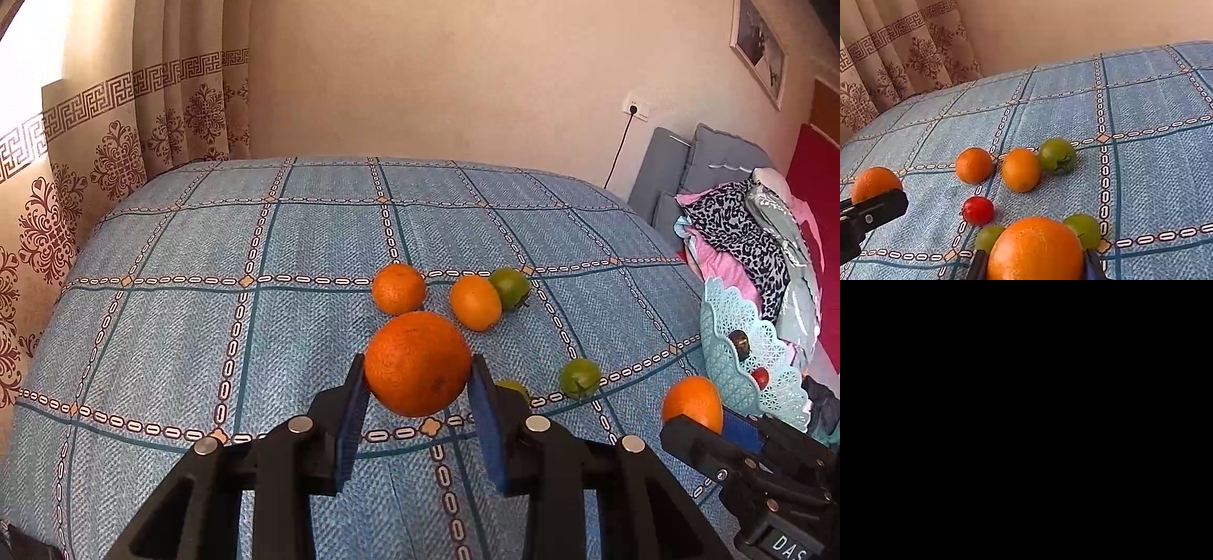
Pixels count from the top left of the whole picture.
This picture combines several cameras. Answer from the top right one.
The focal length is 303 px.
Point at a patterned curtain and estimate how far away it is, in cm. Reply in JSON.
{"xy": [881, 63], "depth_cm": 65.1}
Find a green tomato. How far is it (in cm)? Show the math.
Position in the image: (1057, 155)
Edge pixels: (1038, 156), (1077, 156)
Size in the image = 1077 − 1038 = 39 px
Physical size ≈ 3.5 cm
Depth = focal length × physical size ÷ size in the image = 303 × 3.5 ÷ 39 = 27.2 cm
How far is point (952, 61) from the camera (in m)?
1.094
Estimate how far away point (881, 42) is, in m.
0.652
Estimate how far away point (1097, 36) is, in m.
1.031
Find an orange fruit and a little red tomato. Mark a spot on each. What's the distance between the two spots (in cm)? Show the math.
Orange fruit: at (1020, 170), depth ≈ 26.5 cm
Little red tomato: at (978, 211), depth ≈ 25.0 cm
Offset across the image ≈ 4.9 cm
Depth offset = 26.5 − 25.0 = 1.5 cm
Distance = √(offset across the image² + depth offset²) = √(4.9² + 1.5²) = 5.1 cm
